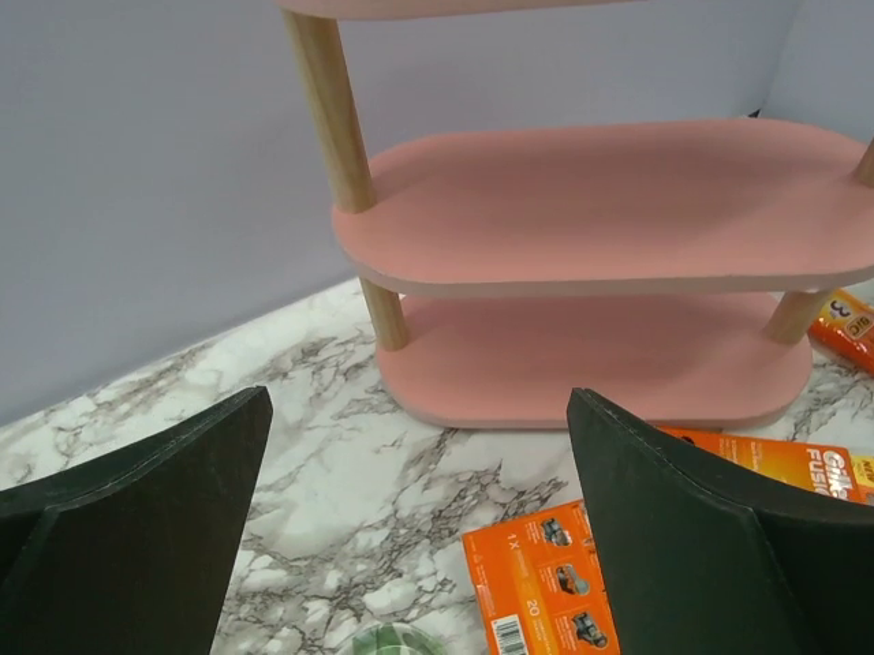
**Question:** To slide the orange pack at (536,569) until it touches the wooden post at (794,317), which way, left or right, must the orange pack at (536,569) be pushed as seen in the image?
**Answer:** right

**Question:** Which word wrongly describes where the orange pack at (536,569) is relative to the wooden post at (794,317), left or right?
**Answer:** right

